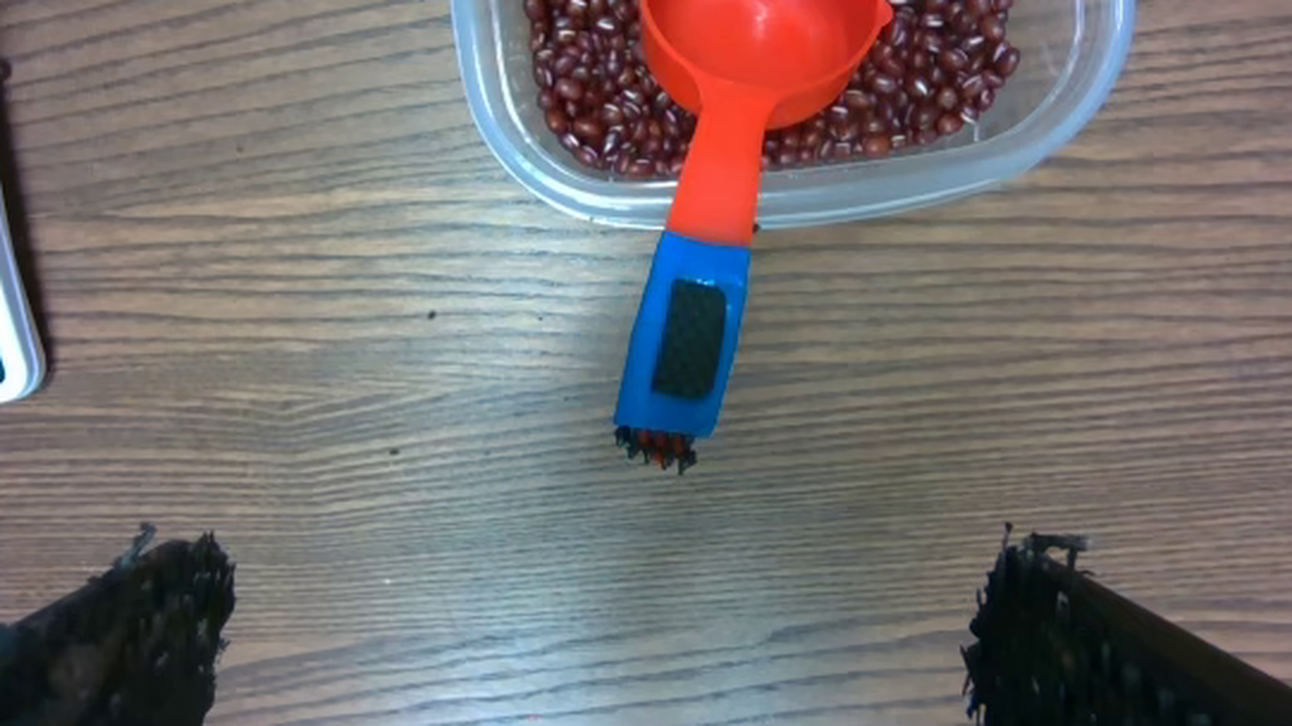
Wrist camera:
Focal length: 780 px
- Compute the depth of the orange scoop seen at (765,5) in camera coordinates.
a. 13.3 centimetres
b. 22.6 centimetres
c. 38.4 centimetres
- b.
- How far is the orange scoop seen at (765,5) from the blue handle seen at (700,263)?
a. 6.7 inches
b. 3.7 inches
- b.
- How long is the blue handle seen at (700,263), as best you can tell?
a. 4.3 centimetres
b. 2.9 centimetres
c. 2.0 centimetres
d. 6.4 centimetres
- a.
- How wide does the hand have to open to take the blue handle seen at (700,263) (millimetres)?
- 22 millimetres
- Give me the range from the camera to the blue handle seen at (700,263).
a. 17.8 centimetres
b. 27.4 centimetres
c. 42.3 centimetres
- a.
